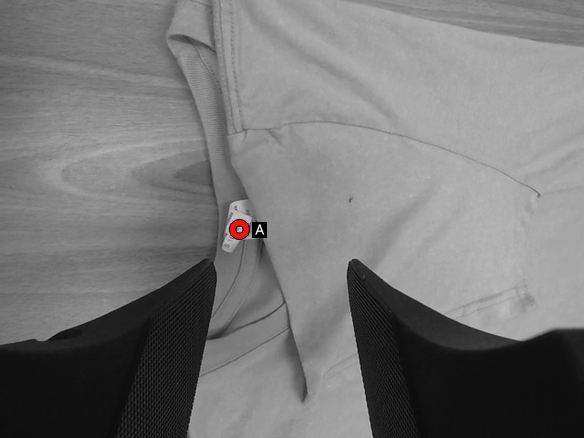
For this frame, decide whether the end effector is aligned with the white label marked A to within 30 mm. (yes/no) No
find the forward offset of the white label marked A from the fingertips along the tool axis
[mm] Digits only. 52
